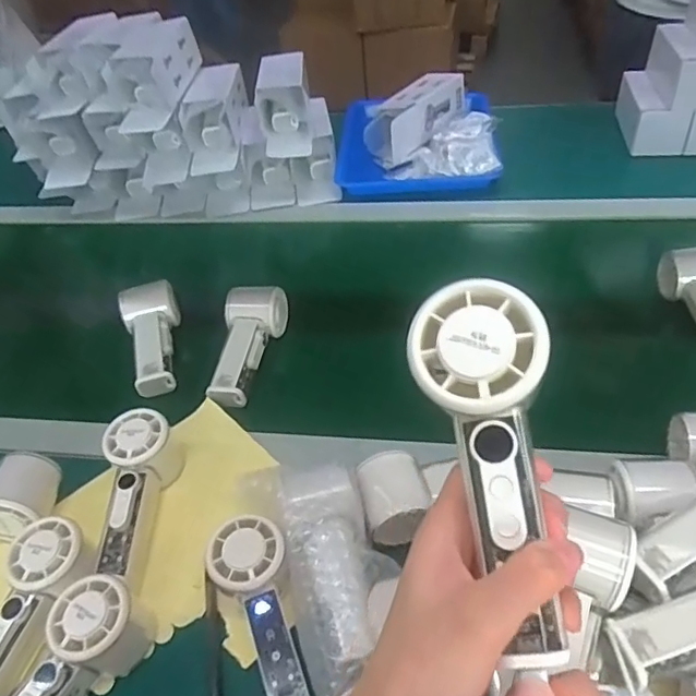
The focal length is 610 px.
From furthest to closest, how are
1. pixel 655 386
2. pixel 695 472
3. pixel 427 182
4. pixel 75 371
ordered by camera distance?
1. pixel 75 371
2. pixel 655 386
3. pixel 427 182
4. pixel 695 472

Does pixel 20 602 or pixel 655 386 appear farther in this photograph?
pixel 655 386

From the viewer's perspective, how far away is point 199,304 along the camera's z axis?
1133 mm

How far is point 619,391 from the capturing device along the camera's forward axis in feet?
3.82

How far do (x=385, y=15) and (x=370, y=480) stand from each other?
7.938ft

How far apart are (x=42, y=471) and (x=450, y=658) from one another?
0.45 m

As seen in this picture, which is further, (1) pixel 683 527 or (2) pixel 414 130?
(2) pixel 414 130

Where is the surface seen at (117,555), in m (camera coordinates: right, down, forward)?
(-0.183, 0.165, 0.485)

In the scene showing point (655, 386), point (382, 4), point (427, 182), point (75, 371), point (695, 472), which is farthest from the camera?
point (382, 4)

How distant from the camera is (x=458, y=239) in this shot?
45.98 inches

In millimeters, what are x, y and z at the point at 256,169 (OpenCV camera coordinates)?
(-144, -281, 962)

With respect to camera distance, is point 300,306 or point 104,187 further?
point 300,306

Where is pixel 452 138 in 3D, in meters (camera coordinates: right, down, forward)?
(0.168, -0.338, 0.982)

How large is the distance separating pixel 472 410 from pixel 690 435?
0.33 meters

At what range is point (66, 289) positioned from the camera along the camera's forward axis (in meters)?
1.46

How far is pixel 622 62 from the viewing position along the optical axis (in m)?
1.20

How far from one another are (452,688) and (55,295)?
1.45 m

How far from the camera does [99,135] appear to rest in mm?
957

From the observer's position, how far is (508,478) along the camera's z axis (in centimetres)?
24.6

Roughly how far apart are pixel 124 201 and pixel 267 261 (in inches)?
10.01

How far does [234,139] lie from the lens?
0.92 metres

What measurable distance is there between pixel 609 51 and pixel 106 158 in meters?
0.99

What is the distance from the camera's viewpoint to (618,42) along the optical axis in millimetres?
1204
